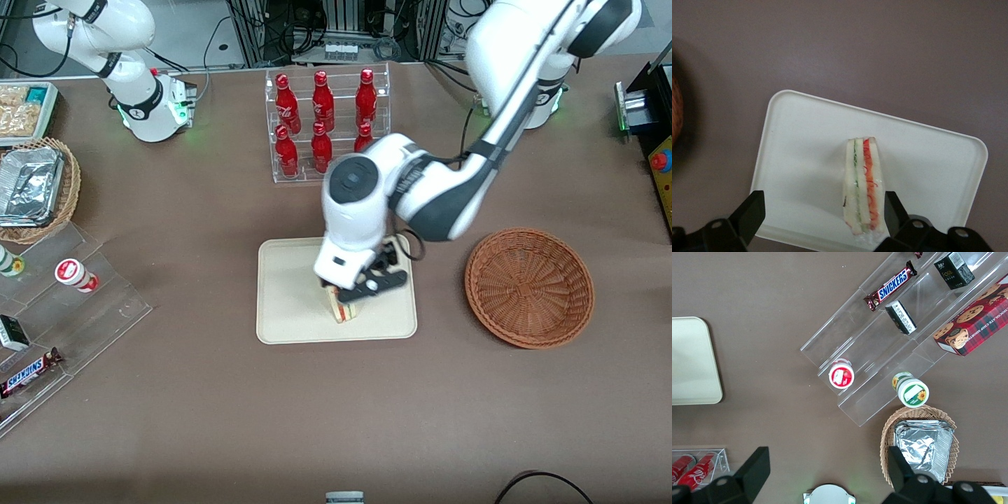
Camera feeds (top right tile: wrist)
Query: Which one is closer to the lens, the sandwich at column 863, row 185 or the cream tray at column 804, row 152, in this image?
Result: the sandwich
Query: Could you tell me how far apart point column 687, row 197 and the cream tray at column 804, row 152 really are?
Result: 22.8cm
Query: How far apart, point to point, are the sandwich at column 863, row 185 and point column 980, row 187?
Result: 22.8cm
